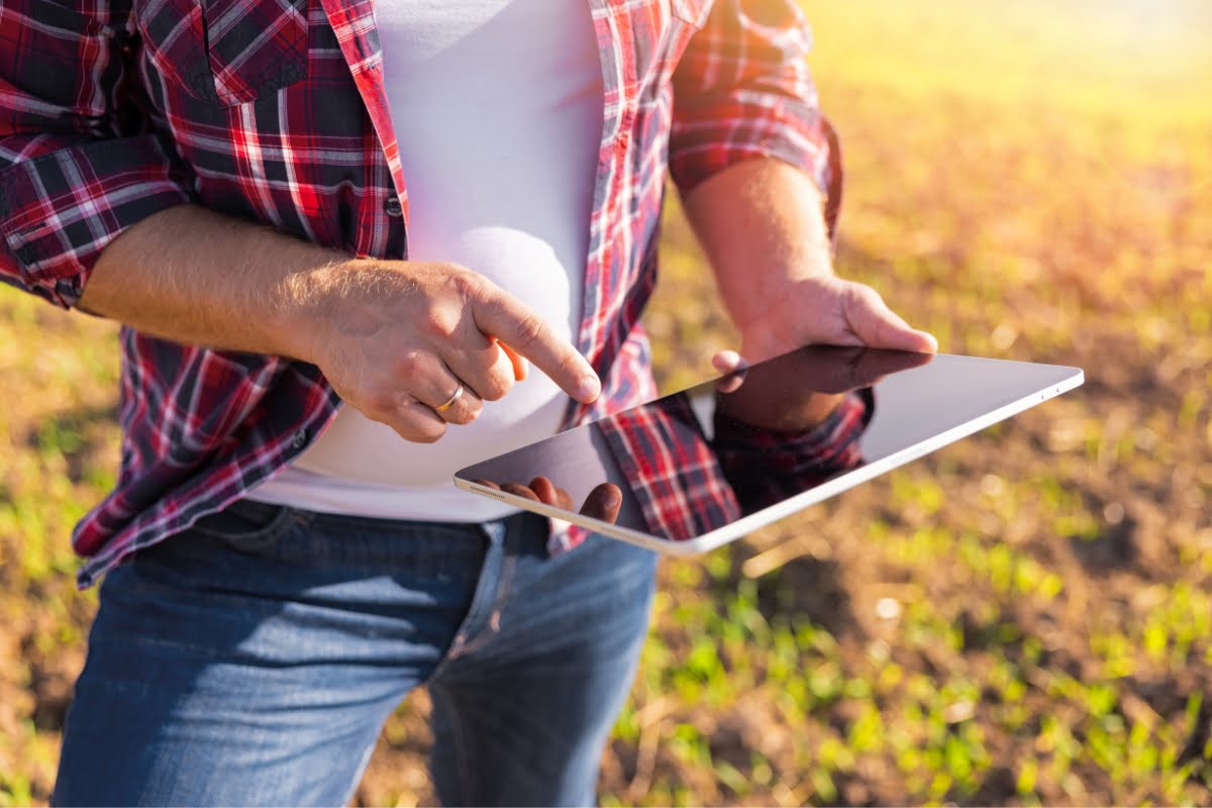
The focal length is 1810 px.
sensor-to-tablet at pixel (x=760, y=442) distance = 35in
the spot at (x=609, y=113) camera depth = 37in
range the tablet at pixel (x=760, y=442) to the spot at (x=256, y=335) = 10in
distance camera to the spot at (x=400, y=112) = 35in
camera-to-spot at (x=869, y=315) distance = 38in
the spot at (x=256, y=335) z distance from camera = 34in
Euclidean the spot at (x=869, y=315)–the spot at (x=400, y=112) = 11in
